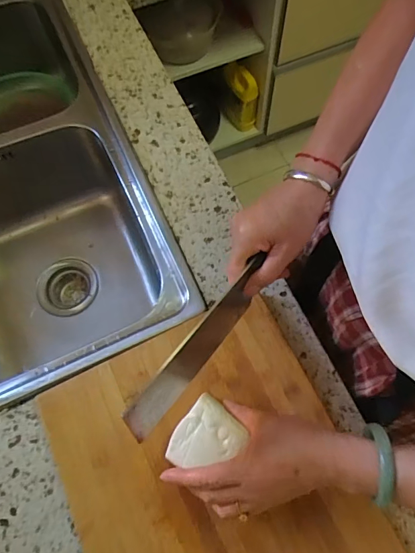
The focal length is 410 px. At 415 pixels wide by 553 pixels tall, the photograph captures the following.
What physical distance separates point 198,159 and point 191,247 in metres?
0.147

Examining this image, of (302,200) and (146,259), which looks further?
(146,259)

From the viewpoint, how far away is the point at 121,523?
442mm

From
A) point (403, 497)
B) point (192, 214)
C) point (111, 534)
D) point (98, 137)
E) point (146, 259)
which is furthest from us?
point (146, 259)

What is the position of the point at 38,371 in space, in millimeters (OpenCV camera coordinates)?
(-210, 115, 534)

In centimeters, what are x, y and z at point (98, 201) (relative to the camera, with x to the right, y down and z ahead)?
(-20.9, -15.1, 80.5)

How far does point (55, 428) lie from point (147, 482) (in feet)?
0.398

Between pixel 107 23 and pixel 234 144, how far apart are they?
30.97 inches

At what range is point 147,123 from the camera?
2.115 feet

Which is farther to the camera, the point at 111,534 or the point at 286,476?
the point at 111,534

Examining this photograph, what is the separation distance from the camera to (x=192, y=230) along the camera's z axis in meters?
0.581

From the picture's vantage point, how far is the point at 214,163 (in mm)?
618

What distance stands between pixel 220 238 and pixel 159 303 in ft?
0.401

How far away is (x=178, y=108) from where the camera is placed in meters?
0.658

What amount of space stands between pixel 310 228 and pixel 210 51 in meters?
0.905

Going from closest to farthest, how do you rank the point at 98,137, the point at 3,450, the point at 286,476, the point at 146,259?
the point at 286,476 < the point at 3,450 < the point at 98,137 < the point at 146,259

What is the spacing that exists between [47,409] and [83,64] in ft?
1.797

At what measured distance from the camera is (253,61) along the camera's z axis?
3.768ft

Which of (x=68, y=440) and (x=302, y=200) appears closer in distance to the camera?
(x=302, y=200)

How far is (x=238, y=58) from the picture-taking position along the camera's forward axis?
1.123 meters

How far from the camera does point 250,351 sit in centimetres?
49.8

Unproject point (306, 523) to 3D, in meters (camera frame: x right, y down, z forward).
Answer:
(0.104, 0.253, 0.438)

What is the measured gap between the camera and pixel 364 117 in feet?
1.192
